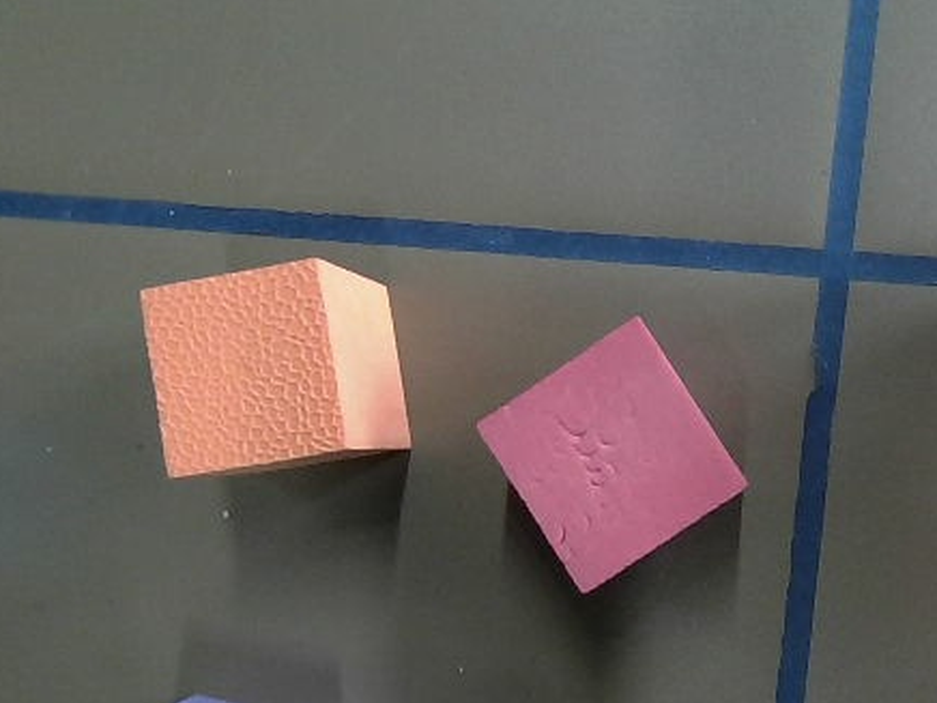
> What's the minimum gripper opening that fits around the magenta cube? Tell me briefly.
My estimate is 2.3 in.
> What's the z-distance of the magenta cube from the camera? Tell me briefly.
11.7 in from the camera.
